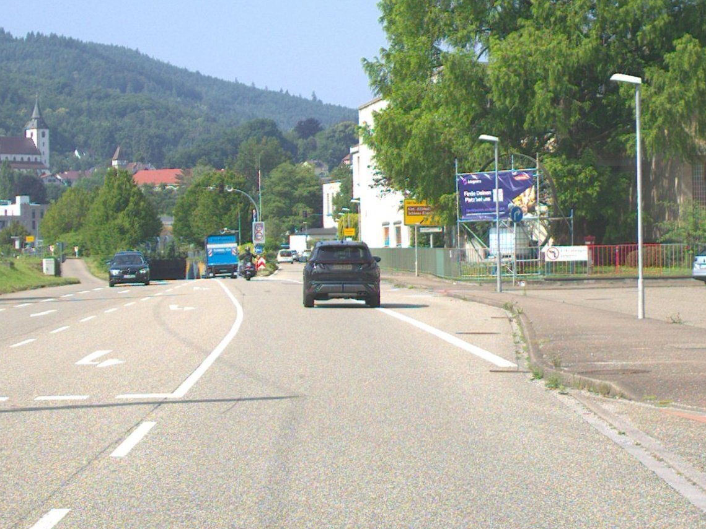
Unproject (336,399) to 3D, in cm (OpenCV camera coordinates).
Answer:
(-17, 131, 2079)

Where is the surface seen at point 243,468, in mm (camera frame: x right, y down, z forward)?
(-762, 1407, 14732)

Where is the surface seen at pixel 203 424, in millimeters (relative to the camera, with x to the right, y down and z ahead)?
(-1283, 1367, 18218)

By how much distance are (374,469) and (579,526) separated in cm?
313

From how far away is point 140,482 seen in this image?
45.2 ft

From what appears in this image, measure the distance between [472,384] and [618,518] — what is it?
1141 centimetres

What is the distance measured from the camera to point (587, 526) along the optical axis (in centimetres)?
1167

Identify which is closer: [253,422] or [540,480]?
[540,480]

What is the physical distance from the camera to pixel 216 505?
12596mm

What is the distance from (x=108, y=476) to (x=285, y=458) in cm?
152

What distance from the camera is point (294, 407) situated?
65.3ft

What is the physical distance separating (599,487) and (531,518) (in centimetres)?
154

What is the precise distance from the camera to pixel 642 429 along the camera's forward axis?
57.6ft

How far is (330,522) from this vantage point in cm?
1175

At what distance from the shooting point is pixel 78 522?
11790mm

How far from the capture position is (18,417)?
62.7 feet

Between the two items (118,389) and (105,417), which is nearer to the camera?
(105,417)

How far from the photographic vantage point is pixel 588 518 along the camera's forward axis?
11986mm

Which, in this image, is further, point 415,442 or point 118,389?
point 118,389

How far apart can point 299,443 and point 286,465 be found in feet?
5.42

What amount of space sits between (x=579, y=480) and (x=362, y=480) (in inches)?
55.7

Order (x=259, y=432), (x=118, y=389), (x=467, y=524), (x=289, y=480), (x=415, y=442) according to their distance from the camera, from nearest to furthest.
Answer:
(x=467, y=524) → (x=289, y=480) → (x=415, y=442) → (x=259, y=432) → (x=118, y=389)

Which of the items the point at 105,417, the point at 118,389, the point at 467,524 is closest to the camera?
the point at 467,524
